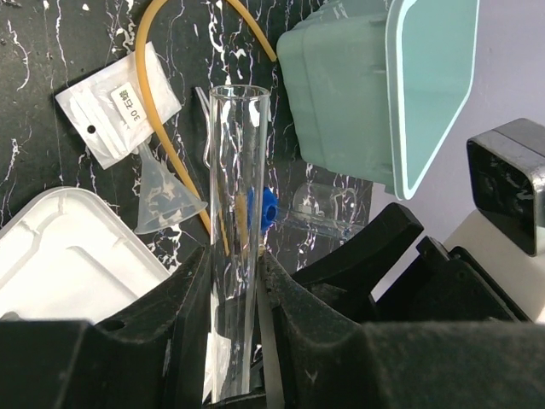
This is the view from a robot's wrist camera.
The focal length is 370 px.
How far away from the viewer does point 83,61 sit?
[a] 24.6 cm
[b] 98.1 cm
[c] 49.1 cm
[d] 195.9 cm

[a] 24.6 cm

Which of these is closer to the viewer: point 200,254 or the white packet near 118,105?
[a] point 200,254
[b] the white packet near 118,105

[a] point 200,254

Is point 12,176 set back farther from the camera than point 489,207?
[a] Yes
[b] No

[a] Yes

If you measured straight from the white packet near 118,105 to point 12,176 with a ruler, what would you get?
[a] 8.6 cm
[b] 4.0 cm

[a] 8.6 cm

